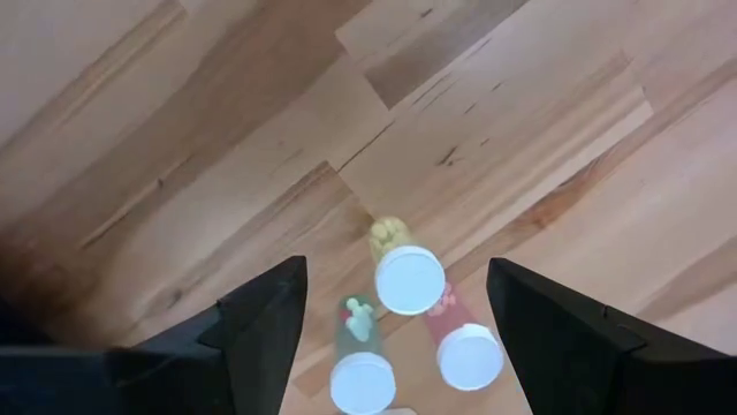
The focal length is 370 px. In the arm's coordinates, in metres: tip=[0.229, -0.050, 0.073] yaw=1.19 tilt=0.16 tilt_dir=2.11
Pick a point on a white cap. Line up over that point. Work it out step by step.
White cap: at (410, 272)
Where the gripper would land: (373, 207)
Error right in the image ≈ 0.008 m
Error up in the image ≈ -0.013 m
Image right, in the arm's axes = (cos(yaw), sin(yaw)) = (cos(1.19), sin(1.19)) = (0.372, 0.928)
Image up, in the arm's axes = (-sin(yaw), cos(yaw)) = (-0.928, 0.372)
Move = error right * image right + error up * image up = 0.008 * (0.372, 0.928) + (-0.013) * (-0.928, 0.372) = (0.015, 0.003) m
New position = tip + move = (0.229, -0.050) + (0.015, 0.003) = (0.244, -0.047) m
Distance to move = sqrt(0.015^2 + 0.003^2) = 0.015 m
Lined up before the move (within 0.02 m)? 0.015 < 0.02, so yes
